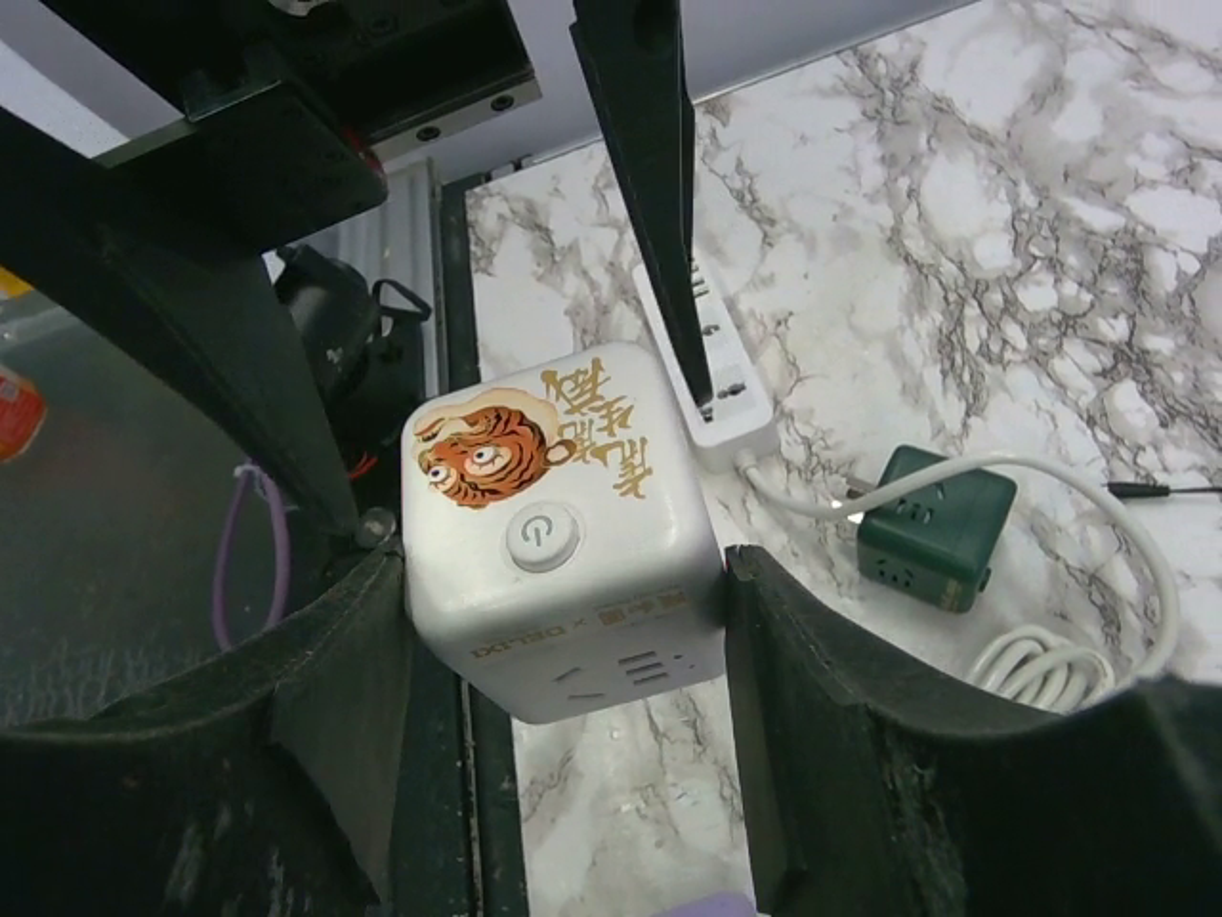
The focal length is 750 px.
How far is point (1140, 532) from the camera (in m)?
0.335
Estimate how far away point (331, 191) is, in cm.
18.3
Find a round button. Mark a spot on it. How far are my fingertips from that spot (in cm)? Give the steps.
Where the fingertips would meet: at (587, 562), depth ≈ 14.9 cm
Round button: at (545, 533), depth ≈ 12.8 cm
Ahead = object depth - fingertip depth = 12.8 - 14.9 = -2.1 cm
Right of the fingertips ≈ -0.6 cm
Down from the fingertips ≈ -0.8 cm
Total distance = sqrt(ahead^2 + right^2 + down^2) = sqrt((-2.1)^2 + (-0.6)^2 + (-0.8)^2) = 2.3 cm
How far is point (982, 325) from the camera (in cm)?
44.9
